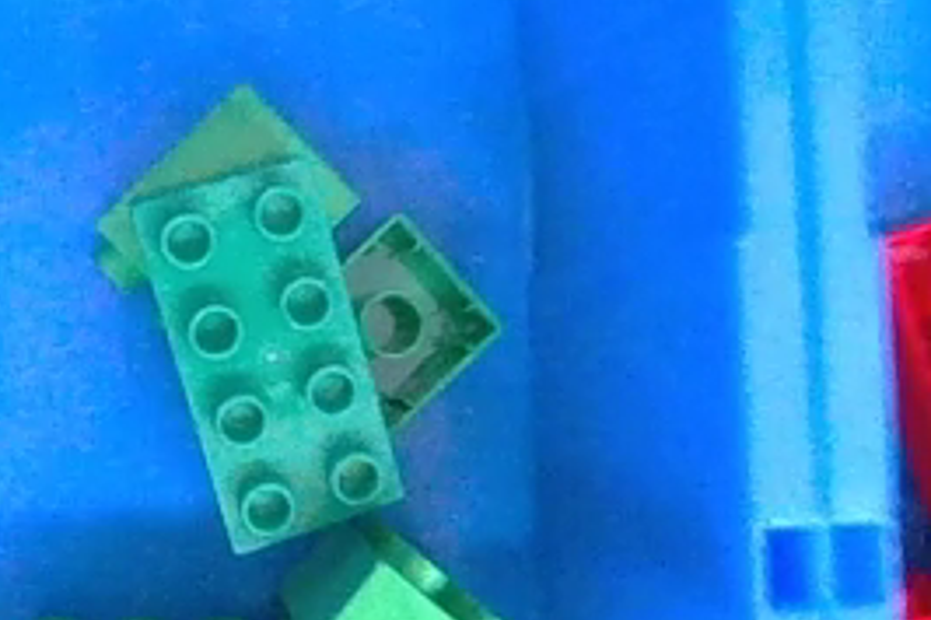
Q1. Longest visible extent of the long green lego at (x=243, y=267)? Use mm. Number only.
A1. 63

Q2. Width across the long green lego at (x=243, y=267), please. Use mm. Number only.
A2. 30

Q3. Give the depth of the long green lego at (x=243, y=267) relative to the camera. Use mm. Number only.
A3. 237

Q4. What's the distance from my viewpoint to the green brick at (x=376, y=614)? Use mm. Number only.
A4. 221

